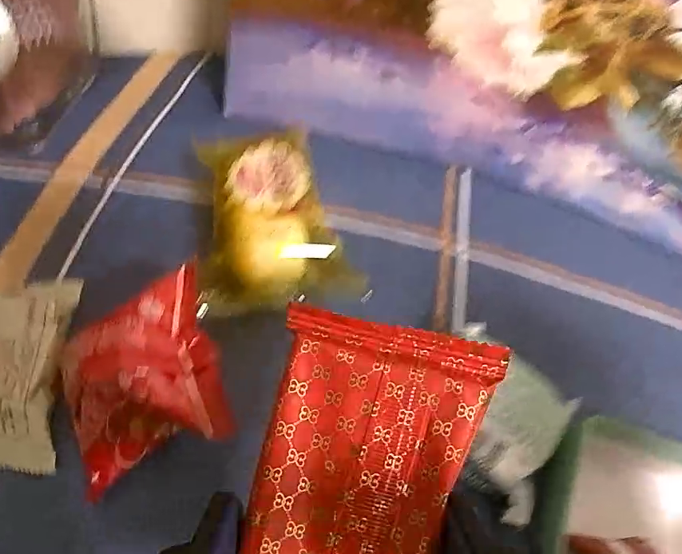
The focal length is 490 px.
[INFO] depth at the point at (644, 308): 271 mm.
[INFO] depth reading for the point at (623, 181): 286 mm.
[INFO] lens-to-point at (566, 52) distance: 243 mm.
[INFO] which nearer the point at (339, 444) vs the point at (335, 283): The point at (339, 444).
[INFO] measured depth of the point at (502, 523): 177 mm.
[INFO] camera range to the point at (383, 340): 122 mm.
